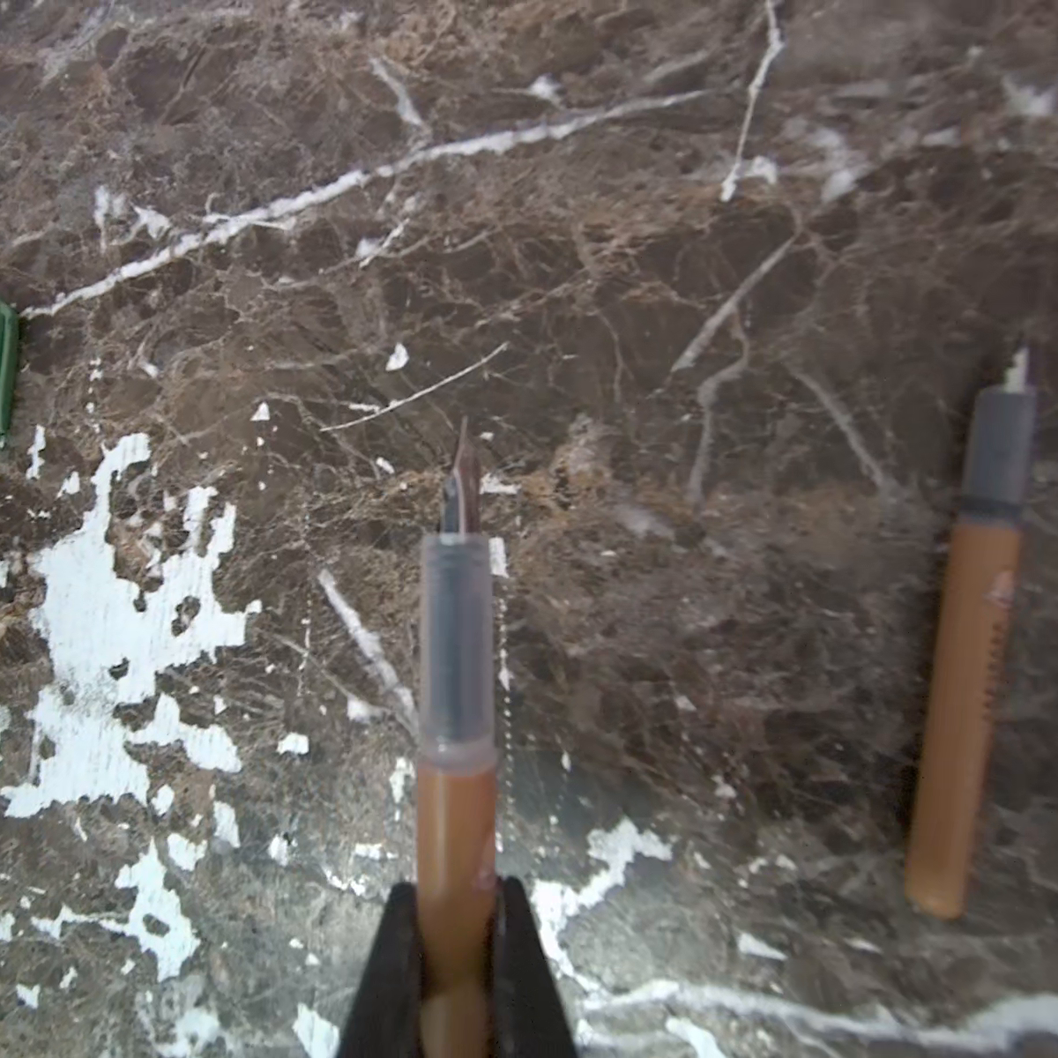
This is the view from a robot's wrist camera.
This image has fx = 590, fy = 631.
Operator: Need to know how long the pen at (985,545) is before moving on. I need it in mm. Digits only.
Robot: 116
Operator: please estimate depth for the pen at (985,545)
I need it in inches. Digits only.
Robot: 5.1
